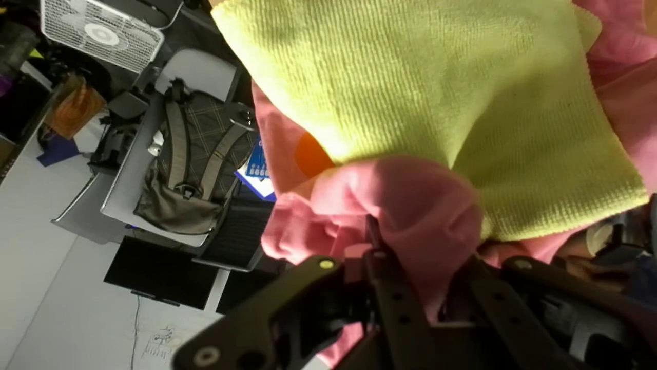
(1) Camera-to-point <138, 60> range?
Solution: 212 cm
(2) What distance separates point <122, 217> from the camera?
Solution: 149 cm
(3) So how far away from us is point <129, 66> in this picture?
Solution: 218 cm
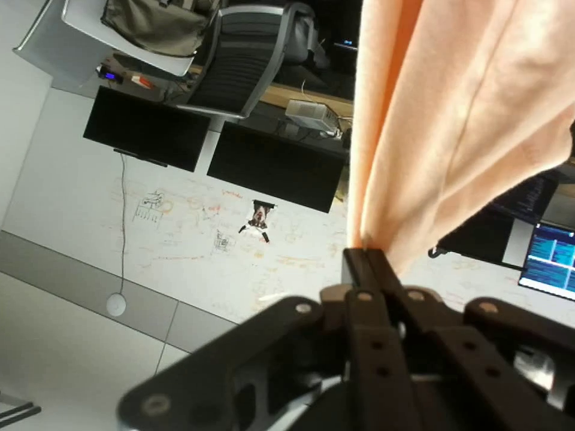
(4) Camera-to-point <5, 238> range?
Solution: 334 cm
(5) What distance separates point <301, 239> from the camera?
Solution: 282 cm
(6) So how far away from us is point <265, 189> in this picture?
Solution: 275 cm
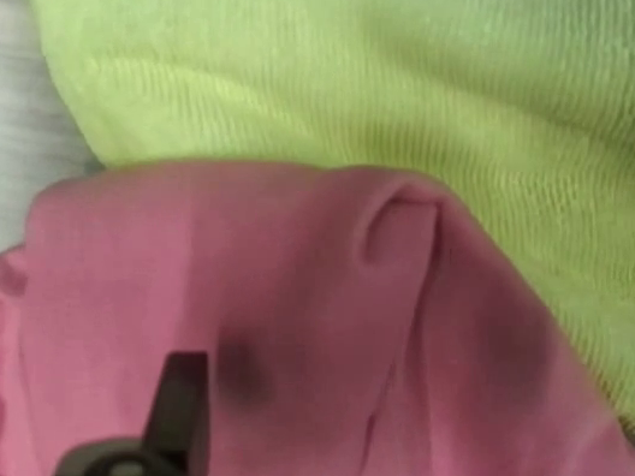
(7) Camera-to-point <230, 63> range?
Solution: 18 cm
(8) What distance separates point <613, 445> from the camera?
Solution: 20 cm
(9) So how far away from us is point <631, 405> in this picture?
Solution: 22 cm
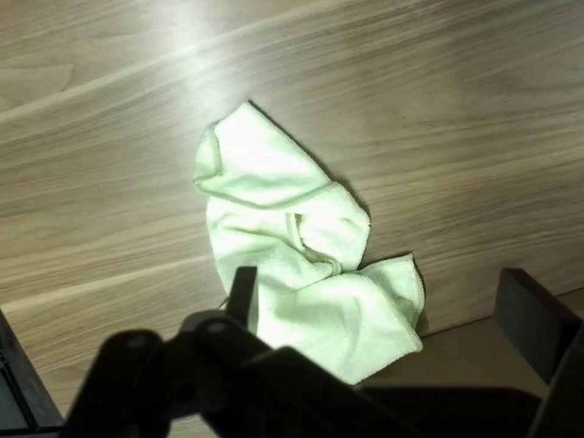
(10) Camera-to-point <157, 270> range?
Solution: 43 cm
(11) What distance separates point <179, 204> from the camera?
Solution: 41 cm
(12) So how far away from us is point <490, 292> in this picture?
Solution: 42 cm
